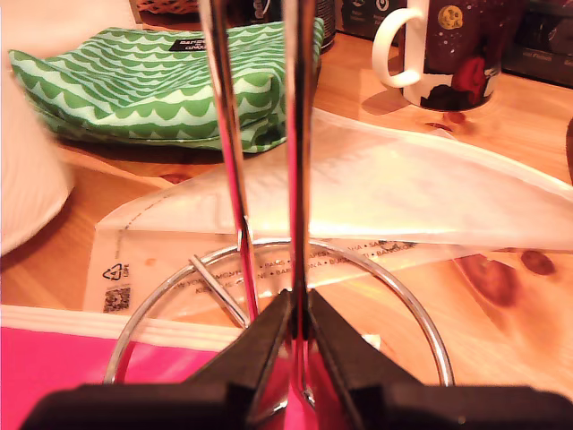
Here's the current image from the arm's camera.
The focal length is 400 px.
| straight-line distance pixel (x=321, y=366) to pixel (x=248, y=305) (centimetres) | 10 |
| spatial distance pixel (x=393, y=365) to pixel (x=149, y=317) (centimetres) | 14 |
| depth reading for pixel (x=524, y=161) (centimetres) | 25 |
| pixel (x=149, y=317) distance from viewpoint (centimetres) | 19 |
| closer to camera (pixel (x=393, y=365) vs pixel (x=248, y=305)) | pixel (x=393, y=365) |
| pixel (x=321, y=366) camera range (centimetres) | 10 |
